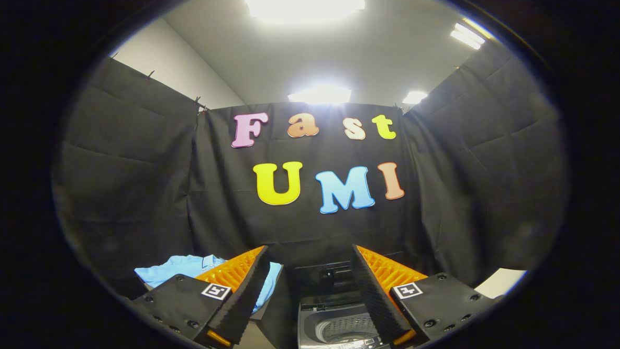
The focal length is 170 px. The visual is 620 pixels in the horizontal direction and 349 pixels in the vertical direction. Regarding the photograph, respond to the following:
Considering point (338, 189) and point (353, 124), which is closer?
point (338, 189)

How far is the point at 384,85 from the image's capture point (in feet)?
8.052

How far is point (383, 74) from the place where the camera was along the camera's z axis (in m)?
2.162

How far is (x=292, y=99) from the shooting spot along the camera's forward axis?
2.660 m

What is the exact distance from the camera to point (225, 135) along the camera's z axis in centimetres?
110.9

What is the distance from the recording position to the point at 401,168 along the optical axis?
1.155 metres

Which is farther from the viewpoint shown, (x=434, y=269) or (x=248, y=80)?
(x=248, y=80)

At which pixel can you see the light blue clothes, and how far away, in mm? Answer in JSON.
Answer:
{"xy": [183, 268], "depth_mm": 314}

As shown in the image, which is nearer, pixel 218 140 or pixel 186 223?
pixel 186 223

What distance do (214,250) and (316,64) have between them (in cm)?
272.4

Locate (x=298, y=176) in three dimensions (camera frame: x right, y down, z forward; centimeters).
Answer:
(-7.5, 1.3, 109.1)

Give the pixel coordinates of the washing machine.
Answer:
(335, 333)

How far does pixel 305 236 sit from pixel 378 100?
327.0cm

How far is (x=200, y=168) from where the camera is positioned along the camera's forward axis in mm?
964

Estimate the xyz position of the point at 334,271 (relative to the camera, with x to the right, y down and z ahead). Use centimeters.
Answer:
(7.1, 32.2, 42.1)

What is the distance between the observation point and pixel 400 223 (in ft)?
3.377

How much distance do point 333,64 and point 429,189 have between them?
2290 mm

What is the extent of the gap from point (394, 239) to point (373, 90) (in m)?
2.888

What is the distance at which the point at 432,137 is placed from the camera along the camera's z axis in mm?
1014
